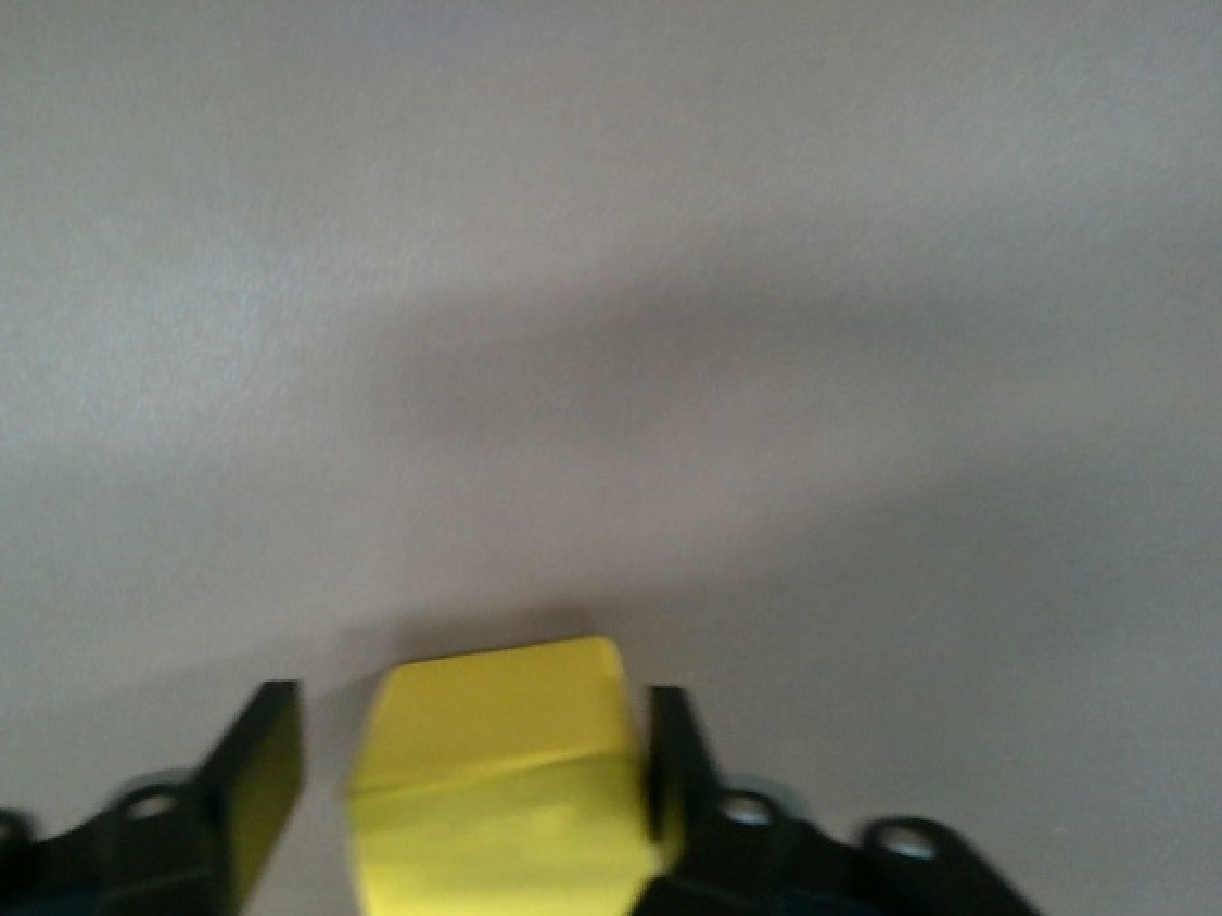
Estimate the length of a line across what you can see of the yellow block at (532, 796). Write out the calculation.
Actual size: about 4.6 cm
Opposite edges: (351, 822), (639, 781)
Size in the image = sqrt((639 - 351)^2 + (822 - 781)^2) = 291 px
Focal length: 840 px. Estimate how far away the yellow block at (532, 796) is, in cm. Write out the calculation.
Depth = focal length * actual size / size in the image = 840 * 4.6 / 291 = 13.3 cm
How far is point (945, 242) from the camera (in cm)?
16.9
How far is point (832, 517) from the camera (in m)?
0.176
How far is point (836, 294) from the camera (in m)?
0.170
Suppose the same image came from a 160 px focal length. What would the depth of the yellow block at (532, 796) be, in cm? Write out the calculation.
Depth = focal length * actual size / size in the image = 160 * 4.6 / 291 = 2.5 cm
